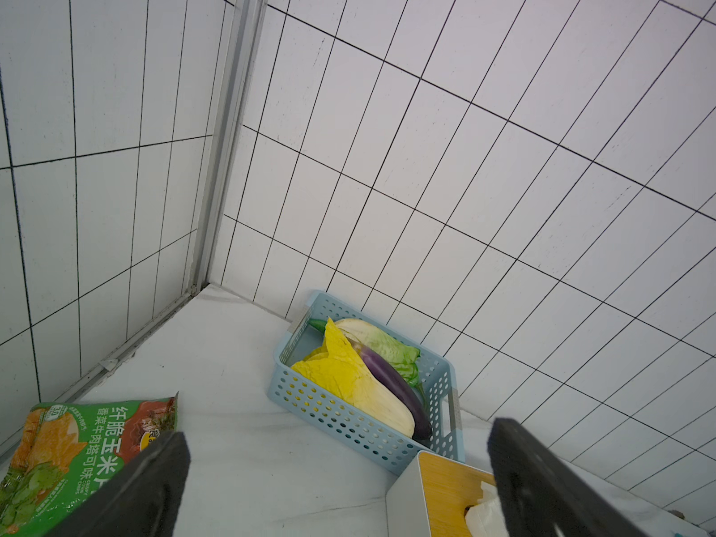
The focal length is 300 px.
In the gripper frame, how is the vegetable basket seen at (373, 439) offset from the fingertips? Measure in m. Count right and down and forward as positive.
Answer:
(0.074, 0.302, 0.216)
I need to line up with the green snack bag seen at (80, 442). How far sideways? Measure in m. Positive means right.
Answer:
-0.243
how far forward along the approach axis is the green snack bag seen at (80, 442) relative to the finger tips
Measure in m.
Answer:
0.136
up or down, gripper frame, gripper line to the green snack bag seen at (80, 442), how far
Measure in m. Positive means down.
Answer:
0.195
